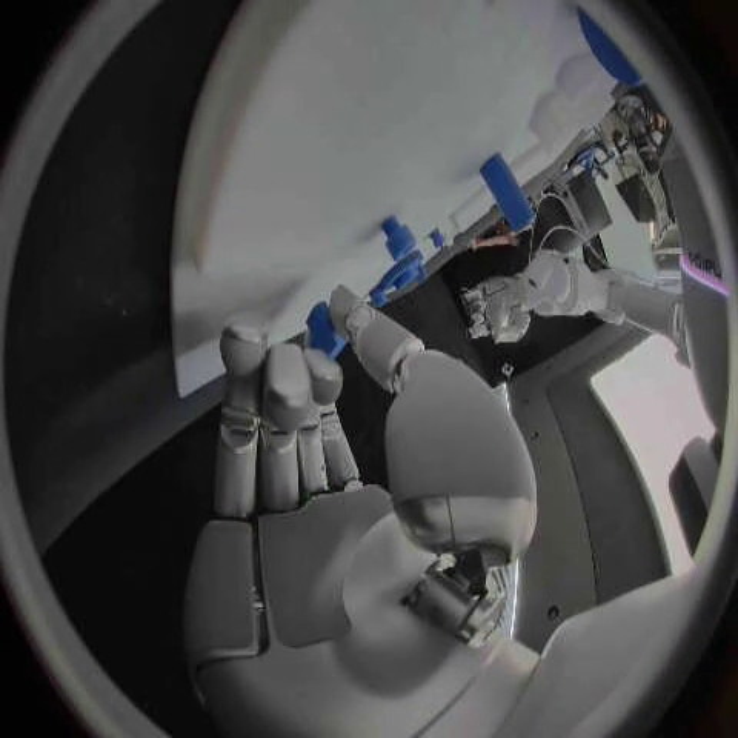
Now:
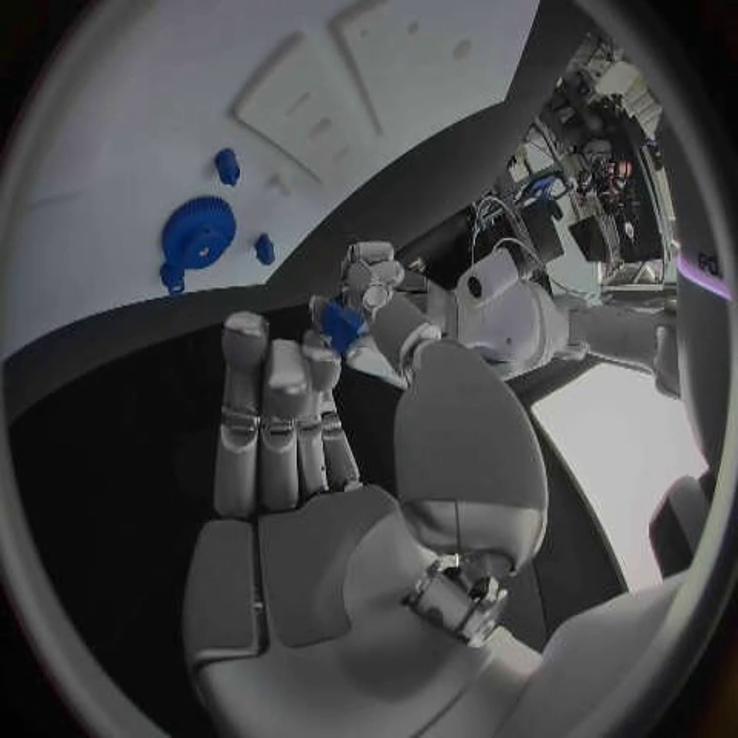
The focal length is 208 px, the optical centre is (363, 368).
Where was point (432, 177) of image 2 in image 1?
hidden
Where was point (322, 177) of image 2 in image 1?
[459, 229]
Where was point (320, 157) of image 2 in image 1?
[466, 222]
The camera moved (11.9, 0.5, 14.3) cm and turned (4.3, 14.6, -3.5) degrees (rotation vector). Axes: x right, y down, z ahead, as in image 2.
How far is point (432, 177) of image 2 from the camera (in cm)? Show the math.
Same point in image 1: hidden, so can't triangulate
Depth by eye ≈ 27.0 cm
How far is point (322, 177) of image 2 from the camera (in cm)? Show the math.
Same point in image 1: (459, 229)
Lens distortion: too large to triangulate
Depth by eye ≈ 16.1 cm
